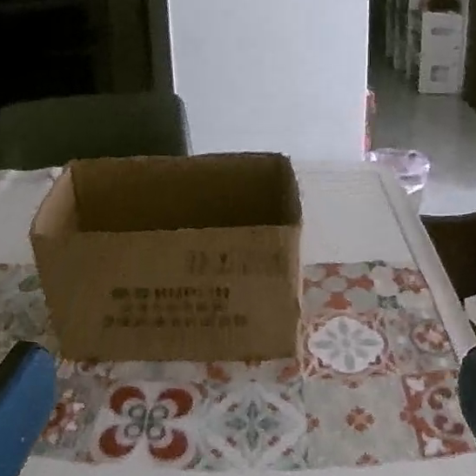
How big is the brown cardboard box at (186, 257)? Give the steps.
True span ≈ 22.3 cm
Endpoints: (36, 260), (300, 255)
Apparent span = √((300 - 36)² + (260 - 255)²) = 264 px
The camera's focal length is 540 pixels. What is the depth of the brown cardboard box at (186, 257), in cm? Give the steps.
Depth = focal length · true span / apparent span = 540 · 22.3 / 264 = 45.6 cm
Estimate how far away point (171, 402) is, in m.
0.444
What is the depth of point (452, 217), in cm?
77.9
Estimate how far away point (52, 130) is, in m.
0.912
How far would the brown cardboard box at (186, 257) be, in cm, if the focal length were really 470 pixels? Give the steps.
Depth = focal length · true span / apparent span = 470 · 22.3 / 264 = 39.7 cm
